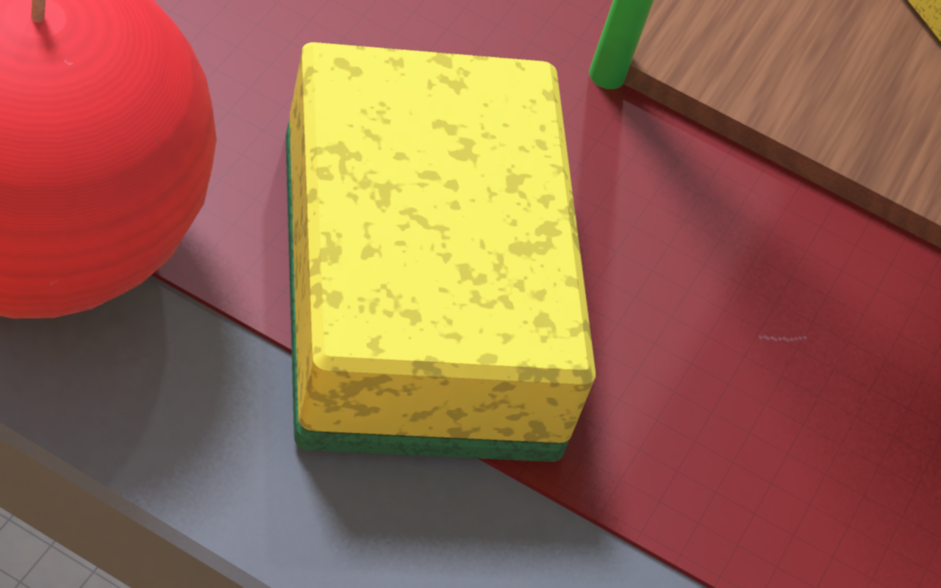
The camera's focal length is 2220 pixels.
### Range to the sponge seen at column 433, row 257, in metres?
Approximately 0.438 meters

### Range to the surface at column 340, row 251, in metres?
Approximately 0.435 meters

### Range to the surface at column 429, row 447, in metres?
Approximately 0.443 meters

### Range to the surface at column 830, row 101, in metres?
Approximately 0.522 meters

